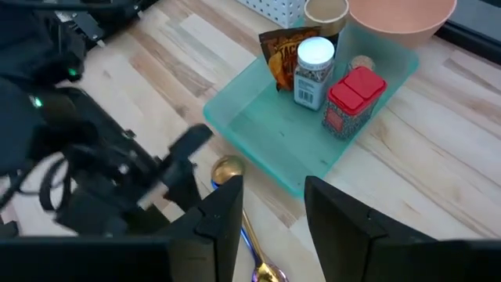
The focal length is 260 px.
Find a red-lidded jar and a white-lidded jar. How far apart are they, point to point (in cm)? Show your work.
Red-lidded jar: pixel (354, 95), depth ≈ 31.0 cm
White-lidded jar: pixel (315, 49), depth ≈ 31.6 cm
Difference in the image plane ≈ 7.3 cm
Depth difference = 31.6 - 31.0 = 0.6 cm
Total distance = √(difference in the image plane² + depth difference²) = √(7.3² + 0.6²) = 7.3 cm
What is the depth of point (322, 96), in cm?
37.3
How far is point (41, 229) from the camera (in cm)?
39.3
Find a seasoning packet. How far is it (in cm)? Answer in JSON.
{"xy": [280, 40], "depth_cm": 33.4}
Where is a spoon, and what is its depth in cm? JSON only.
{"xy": [228, 168], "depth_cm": 37.7}
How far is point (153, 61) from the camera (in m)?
0.508
